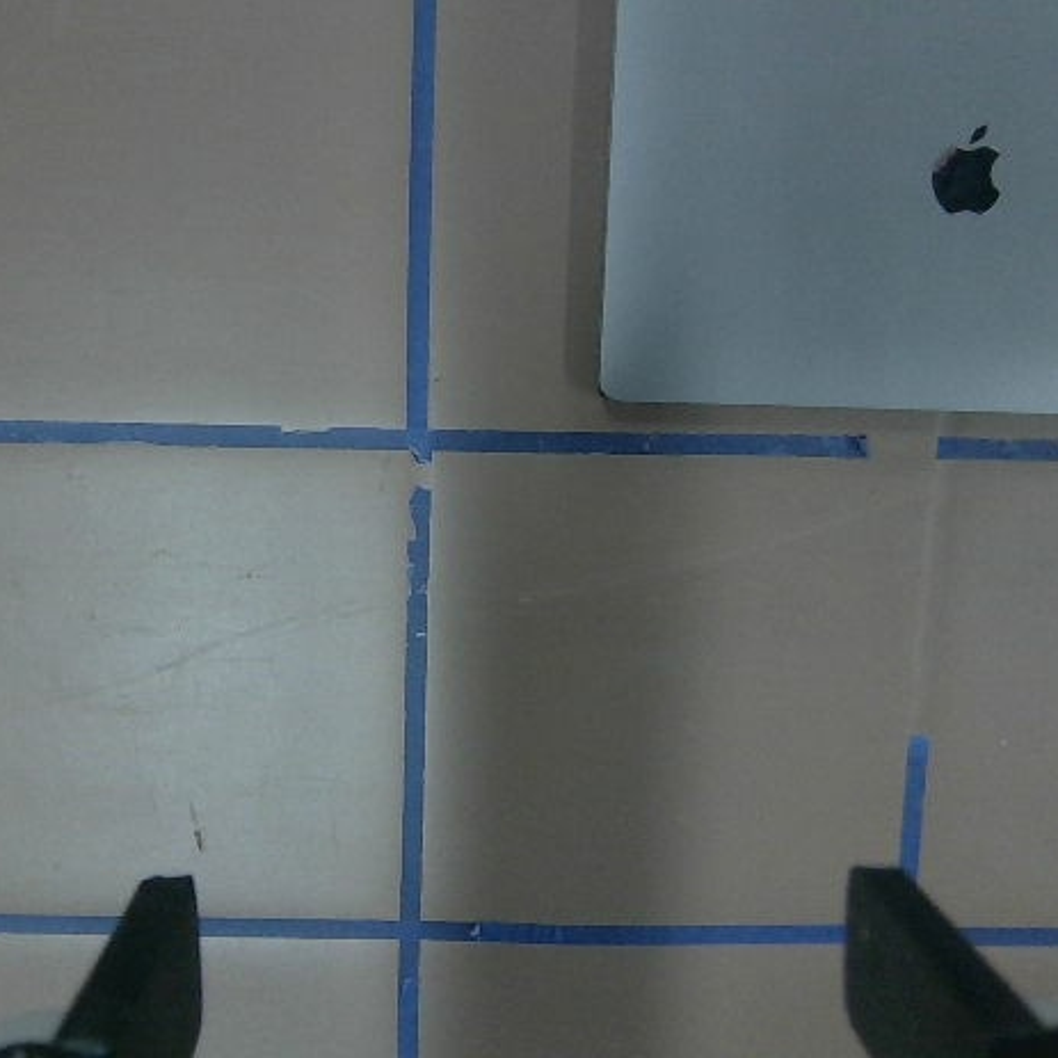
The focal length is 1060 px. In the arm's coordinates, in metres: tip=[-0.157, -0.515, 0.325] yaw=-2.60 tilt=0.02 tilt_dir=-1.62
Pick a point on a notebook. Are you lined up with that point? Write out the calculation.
Notebook: pixel (885, 190)
Where the gripper would land: (456, 570)
Gap right in the picture ≈ 0.191 m
Gap up in the picture ≈ 0.165 m
Picture right, in the arm's axes = (cos(yaw), sin(yaw)) = (cos(-2.60), sin(-2.60)) = (-0.857, -0.516)
Picture up, in the arm's axes = (-sin(yaw), cos(yaw)) = (0.516, -0.857)
Move = gap right · picture right + gap up · picture up = 0.191 · (-0.857, -0.516) + 0.165 · (0.516, -0.857) = (-0.079, -0.240) m
Goal = tip + move = (-0.157, -0.515) + (-0.079, -0.240) = (-0.236, -0.755) m
Distance to move = √((-0.079)² + (-0.240)²) = 0.253 m
Lined up (within 0.02 m)? 0.253 ≥ 0.02, so no
